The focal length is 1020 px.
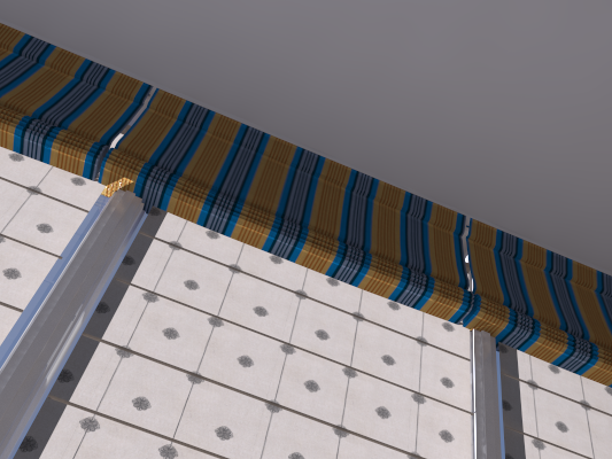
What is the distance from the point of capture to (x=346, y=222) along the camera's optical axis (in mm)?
4278

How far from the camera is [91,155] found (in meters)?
3.88

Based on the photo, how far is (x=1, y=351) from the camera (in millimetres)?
6056

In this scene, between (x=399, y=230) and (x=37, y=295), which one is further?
(x=37, y=295)

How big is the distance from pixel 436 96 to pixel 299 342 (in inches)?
60.6

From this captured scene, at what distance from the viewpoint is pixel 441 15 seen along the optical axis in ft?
14.8

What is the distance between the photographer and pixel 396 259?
13.6 ft

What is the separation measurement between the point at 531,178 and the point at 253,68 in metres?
1.39

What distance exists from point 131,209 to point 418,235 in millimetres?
1275

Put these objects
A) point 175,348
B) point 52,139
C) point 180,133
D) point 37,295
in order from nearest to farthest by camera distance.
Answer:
point 175,348 → point 52,139 → point 180,133 → point 37,295

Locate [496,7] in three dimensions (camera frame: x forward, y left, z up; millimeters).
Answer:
(4500, -854, 999)

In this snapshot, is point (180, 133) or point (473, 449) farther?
point (180, 133)

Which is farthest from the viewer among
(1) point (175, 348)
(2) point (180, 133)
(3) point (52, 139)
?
(2) point (180, 133)

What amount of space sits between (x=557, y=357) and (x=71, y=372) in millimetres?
1954

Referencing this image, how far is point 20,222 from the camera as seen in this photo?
363 cm

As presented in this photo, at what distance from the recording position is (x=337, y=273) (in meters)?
4.02

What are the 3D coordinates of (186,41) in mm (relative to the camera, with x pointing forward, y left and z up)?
(4606, 529, 838)

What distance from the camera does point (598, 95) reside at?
459cm

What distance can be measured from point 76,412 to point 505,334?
1796 millimetres

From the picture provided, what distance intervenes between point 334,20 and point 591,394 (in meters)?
1.97

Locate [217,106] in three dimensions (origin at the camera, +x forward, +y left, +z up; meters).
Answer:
(4.68, 0.40, 0.56)

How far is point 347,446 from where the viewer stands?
10.8ft

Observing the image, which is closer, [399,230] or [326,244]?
[326,244]
